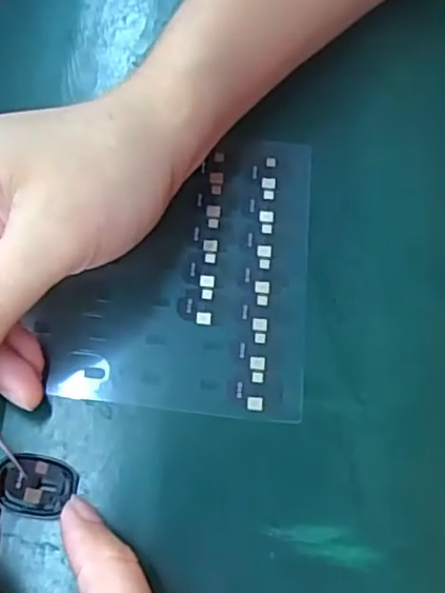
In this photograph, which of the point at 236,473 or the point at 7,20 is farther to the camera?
the point at 7,20

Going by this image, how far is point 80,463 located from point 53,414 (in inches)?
0.78

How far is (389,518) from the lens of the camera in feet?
0.799

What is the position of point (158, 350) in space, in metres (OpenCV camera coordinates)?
(-0.024, 0.020, 0.257)

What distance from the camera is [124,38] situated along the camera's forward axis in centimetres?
30.2

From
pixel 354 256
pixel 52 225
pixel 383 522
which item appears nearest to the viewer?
pixel 52 225

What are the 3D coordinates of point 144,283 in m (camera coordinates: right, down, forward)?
(-0.030, -0.005, 0.263)

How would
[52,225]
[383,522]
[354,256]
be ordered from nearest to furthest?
[52,225]
[383,522]
[354,256]

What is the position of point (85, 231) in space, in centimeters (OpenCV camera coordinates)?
(-4.0, -1.9, 20.1)

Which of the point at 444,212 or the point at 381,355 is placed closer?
the point at 381,355

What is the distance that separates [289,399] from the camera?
0.836 feet

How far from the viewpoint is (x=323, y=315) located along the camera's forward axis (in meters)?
0.268

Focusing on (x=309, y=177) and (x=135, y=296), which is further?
(x=309, y=177)

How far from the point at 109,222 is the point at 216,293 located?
6.9 cm

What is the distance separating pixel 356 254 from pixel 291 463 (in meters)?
0.086

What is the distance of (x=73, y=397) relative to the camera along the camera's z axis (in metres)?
0.246

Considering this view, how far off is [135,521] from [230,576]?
3.6 centimetres

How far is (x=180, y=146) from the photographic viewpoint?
0.752 feet

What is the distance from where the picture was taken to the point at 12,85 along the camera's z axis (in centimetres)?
29.0

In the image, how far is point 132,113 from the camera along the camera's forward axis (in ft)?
0.717

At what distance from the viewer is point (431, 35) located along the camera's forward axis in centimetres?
31.5

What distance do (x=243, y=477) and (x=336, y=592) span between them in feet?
0.152

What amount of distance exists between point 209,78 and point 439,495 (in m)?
0.159
